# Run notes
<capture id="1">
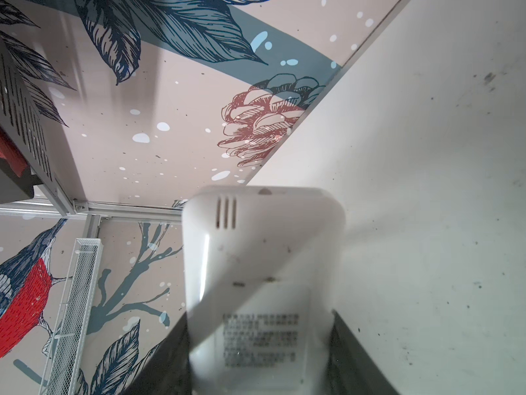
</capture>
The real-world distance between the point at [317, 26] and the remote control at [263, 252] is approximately 31 cm.
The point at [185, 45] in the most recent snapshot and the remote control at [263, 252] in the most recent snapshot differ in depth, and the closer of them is the remote control at [263, 252] in the most recent snapshot.
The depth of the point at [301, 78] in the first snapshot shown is 34 cm.
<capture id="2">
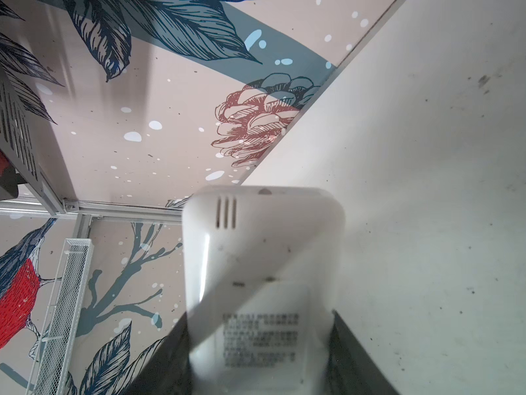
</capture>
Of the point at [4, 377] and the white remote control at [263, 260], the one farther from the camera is the point at [4, 377].
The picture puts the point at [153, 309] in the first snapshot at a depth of 66 cm.
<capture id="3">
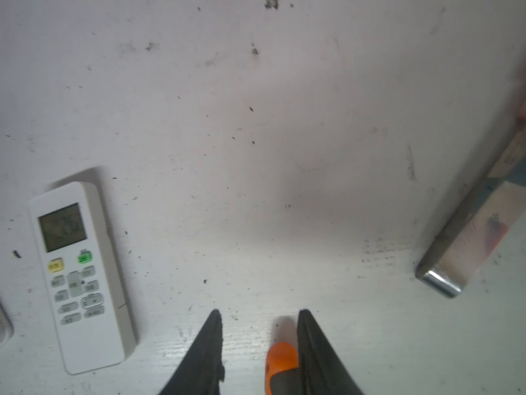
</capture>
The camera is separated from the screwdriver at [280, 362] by 14 cm.
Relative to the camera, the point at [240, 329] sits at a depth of 16 cm.
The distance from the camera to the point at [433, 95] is 14 cm.
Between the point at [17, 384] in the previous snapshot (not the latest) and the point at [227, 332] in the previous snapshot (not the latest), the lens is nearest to the point at [227, 332] in the previous snapshot (not the latest).
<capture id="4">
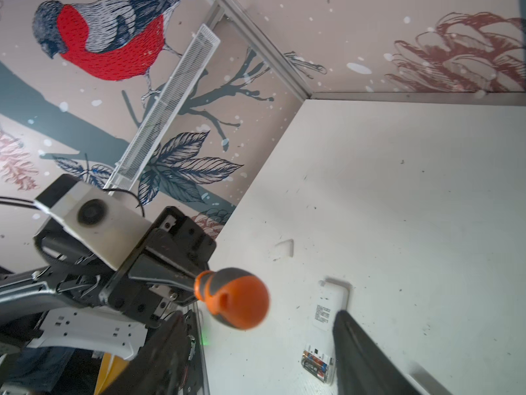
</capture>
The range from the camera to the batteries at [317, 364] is 33 cm.
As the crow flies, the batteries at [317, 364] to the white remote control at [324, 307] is 7 cm.
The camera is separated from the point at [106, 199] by 17 cm.
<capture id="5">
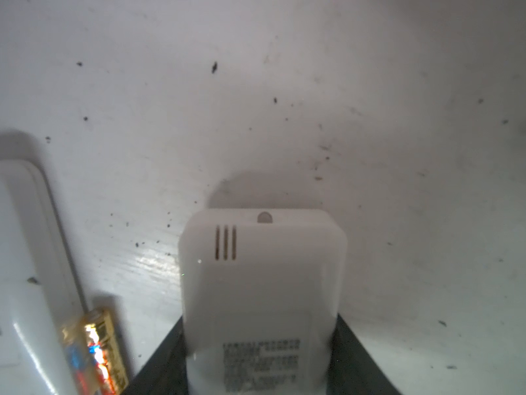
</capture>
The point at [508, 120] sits 8 cm from the camera.
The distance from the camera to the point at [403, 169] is 8 cm.
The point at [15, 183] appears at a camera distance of 7 cm.
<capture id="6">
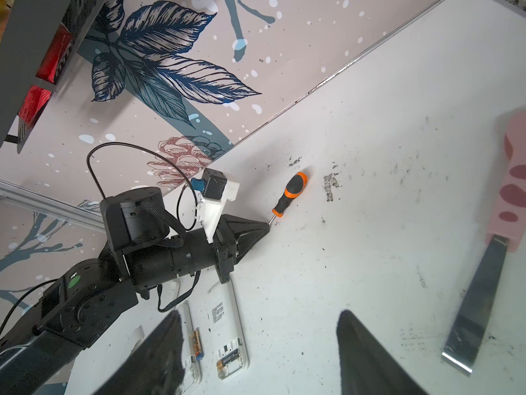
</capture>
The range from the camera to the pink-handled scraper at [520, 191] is 20 cm.
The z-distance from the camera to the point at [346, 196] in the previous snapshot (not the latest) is 8 cm.
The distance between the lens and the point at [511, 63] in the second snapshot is 15 cm.
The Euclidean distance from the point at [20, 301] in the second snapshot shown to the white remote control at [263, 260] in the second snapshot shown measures 79 cm.
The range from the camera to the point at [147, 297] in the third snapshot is 17 cm.
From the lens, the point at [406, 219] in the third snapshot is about 15 cm away.
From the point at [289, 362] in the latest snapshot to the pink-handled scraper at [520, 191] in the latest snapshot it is 29 cm.
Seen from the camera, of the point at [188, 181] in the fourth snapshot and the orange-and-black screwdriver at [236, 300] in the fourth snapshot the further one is the point at [188, 181] in the fourth snapshot.
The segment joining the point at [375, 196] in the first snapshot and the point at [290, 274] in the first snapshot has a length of 19 cm.
